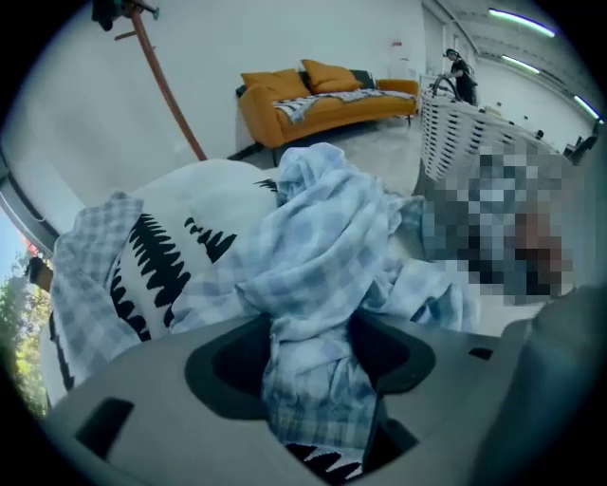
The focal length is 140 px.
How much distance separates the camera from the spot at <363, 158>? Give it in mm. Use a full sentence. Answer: The camera is separated from the spot at <363, 158> by 815mm.
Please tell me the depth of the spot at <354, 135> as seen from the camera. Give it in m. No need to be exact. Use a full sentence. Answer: The range from the camera to the spot at <354, 135> is 1.07m.
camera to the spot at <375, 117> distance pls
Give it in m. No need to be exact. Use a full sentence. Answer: The camera is separated from the spot at <375, 117> by 0.89m.
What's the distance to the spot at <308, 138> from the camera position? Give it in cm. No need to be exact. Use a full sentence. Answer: Seen from the camera, the spot at <308, 138> lies at a depth of 118cm.
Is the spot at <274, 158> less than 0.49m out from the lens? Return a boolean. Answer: False
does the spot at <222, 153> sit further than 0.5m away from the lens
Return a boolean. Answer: True
